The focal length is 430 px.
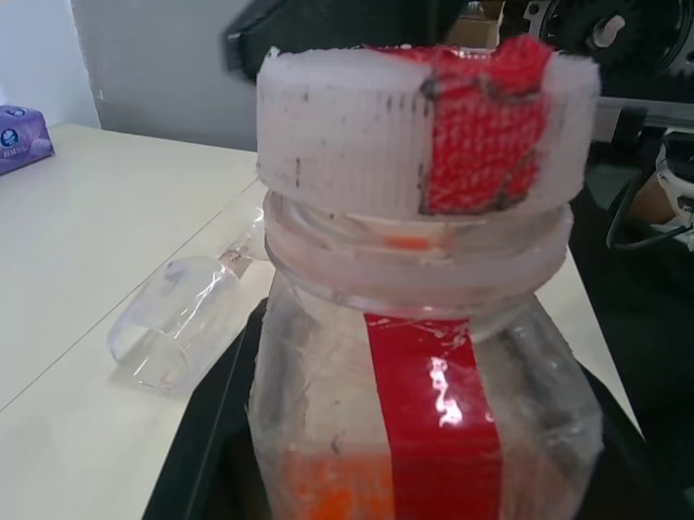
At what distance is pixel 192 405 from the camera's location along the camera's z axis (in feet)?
0.21

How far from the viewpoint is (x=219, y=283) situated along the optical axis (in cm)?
36.3

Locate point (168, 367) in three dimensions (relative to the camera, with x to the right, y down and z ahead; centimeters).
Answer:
(-12.4, 7.4, 29.2)

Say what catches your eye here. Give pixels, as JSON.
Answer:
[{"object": "small clear plastic bottle", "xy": [433, 401]}]

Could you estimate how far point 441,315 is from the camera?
0.06 meters

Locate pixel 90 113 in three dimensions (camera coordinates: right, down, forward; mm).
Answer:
(-487, -278, 795)

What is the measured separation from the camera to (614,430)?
63mm

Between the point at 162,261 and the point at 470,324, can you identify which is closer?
the point at 470,324

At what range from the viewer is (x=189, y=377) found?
0.29 meters

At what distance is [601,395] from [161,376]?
28.3cm

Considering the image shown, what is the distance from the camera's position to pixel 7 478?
226 millimetres

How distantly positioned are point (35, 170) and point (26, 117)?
0.250 feet

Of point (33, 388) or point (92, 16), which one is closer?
point (33, 388)

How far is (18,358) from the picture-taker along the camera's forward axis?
297mm

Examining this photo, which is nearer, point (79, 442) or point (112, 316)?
point (79, 442)

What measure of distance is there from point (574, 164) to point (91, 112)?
93.9cm

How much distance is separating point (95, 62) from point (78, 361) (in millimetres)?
685

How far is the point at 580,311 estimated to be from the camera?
14.63 inches
